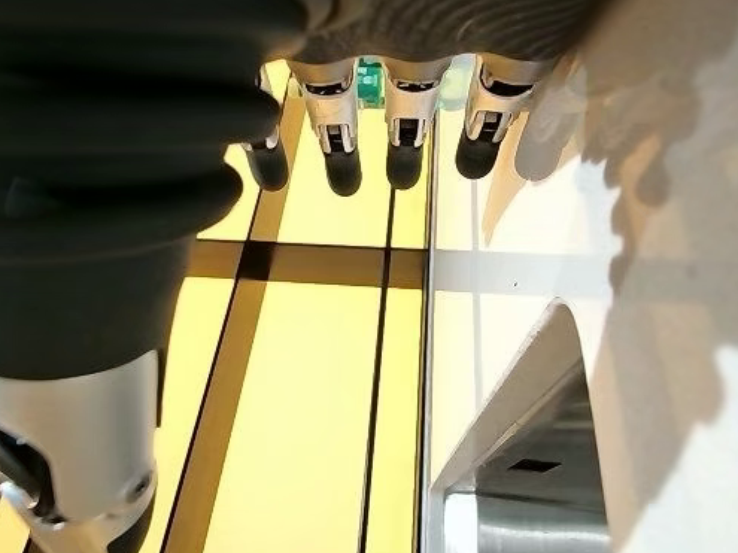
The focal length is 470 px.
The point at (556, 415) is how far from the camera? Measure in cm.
approx. 15.1 cm
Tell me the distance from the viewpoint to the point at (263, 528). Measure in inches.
approx. 23.0 in
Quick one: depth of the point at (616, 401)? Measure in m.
approx. 0.073 m
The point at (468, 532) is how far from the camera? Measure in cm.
approx. 44.4 cm
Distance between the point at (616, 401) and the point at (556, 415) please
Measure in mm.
approx. 85 mm
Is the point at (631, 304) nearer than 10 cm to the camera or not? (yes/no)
yes
